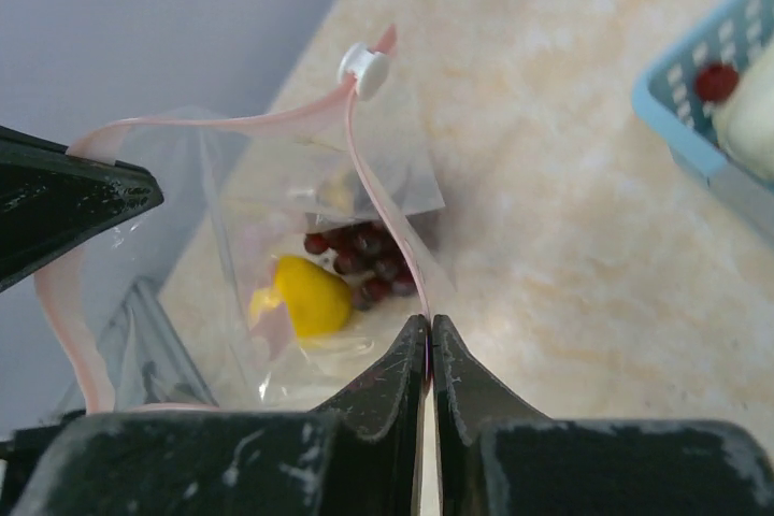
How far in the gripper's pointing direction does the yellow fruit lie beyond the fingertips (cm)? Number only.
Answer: 13.6
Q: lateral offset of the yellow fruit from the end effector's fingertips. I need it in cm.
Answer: 10.1 left
